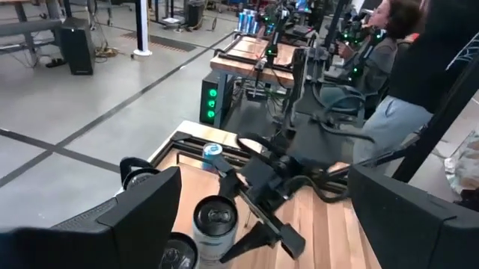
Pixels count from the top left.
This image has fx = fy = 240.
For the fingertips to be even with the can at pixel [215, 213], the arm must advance 15.2 centimeters.
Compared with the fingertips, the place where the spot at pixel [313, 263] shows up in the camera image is lower.
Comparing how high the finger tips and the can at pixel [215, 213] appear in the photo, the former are higher.
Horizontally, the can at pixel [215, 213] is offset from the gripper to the left.
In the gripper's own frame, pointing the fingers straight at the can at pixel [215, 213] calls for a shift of 4.3 centimeters to the left and 13.6 centimeters down.
